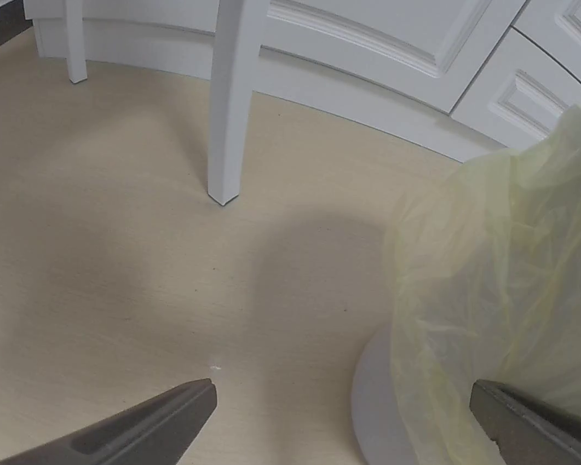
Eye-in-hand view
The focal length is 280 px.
What distance is point (235, 443) from the camera at? Roughly is fine. Tell me briefly. -> The camera depth at point (235, 443) is 18 centimetres.
What distance is point (254, 203) from the camera at? Roughly is fine. Tell me briefly. -> The camera depth at point (254, 203) is 32 centimetres.
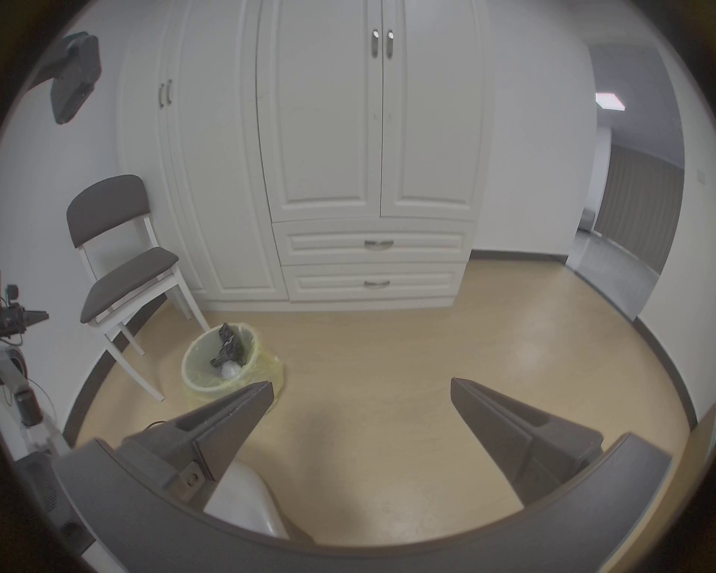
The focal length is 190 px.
What distance is point (523, 316) from the camera at? Roughly is fine. Tell me briefly. -> The camera depth at point (523, 316) is 85 centimetres.
What distance is point (405, 440) from the camera at? Roughly is fine. Tell me briefly. -> The camera depth at point (405, 440) is 45 centimetres.
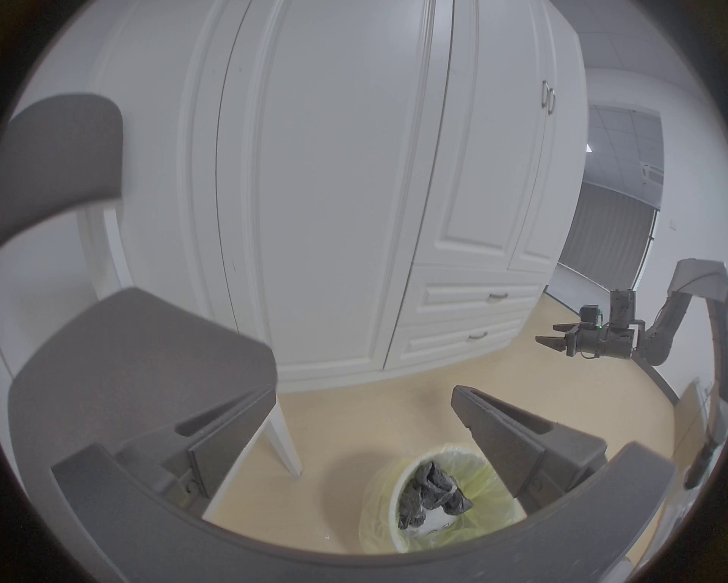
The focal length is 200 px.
What distance is point (348, 434) from the camera at? Roughly is fine. Tell me briefly. -> The camera depth at point (348, 434) is 49 centimetres.
What distance is point (278, 446) from the camera at? Roughly is fine. Tell me briefly. -> The camera depth at point (278, 446) is 25 centimetres.
